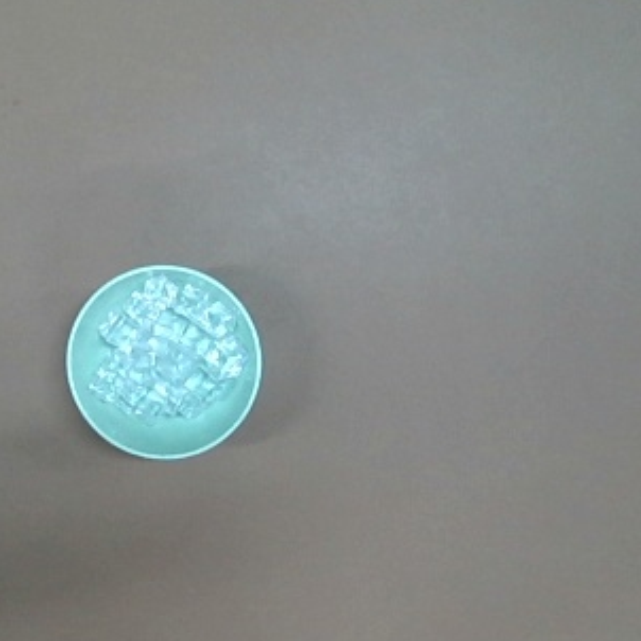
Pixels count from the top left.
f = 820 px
### For my lab report, what is the width of the green bowl located at (85, 391)?
(1) 5.5 inches
(2) 10.5 inches
1

### The green bowl located at (85, 391) is how far from the camera?
(1) 23.0 inches
(2) 10.9 inches
1

